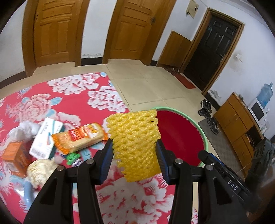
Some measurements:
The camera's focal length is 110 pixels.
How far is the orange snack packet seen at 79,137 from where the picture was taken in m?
0.157 m
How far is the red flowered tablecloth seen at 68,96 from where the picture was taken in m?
0.245 m
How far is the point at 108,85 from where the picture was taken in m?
0.319 m
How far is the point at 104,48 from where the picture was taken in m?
1.350 m
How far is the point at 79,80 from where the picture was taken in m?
0.299 m
